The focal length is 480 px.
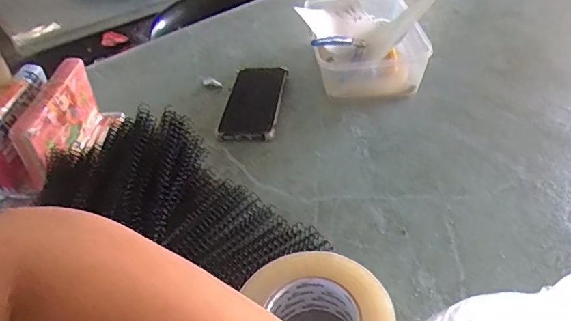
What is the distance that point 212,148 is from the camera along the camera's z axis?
0.649m

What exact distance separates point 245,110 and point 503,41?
45.1cm

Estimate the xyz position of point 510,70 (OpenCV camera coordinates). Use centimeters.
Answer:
(34.2, -13.7, 73.0)

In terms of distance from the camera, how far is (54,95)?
60.8 centimetres

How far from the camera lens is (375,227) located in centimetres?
51.5

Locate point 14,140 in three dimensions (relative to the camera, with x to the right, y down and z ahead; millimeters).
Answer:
(-312, -23, 550)

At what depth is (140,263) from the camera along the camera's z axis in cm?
18.0

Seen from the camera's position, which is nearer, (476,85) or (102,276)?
(102,276)

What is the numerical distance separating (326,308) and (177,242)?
0.179m

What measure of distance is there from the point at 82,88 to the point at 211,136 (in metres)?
0.197

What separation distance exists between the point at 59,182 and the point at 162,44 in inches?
19.89

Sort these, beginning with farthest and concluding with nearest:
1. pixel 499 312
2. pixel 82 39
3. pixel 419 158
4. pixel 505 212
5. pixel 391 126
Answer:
pixel 82 39 → pixel 391 126 → pixel 419 158 → pixel 505 212 → pixel 499 312

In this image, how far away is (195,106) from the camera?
75.2 centimetres

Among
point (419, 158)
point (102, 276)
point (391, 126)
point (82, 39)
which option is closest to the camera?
point (102, 276)

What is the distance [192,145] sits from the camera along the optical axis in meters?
0.547

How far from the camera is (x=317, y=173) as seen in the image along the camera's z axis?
1.921ft

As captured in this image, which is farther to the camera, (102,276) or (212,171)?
(212,171)

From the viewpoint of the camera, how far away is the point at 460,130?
24.79 inches

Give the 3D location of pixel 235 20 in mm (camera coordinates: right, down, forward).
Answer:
(-106, -301, 1028)

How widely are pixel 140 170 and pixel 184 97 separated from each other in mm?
308

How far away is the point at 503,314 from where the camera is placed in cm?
36.0

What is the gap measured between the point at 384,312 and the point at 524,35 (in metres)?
0.633

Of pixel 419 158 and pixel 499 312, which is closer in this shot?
pixel 499 312
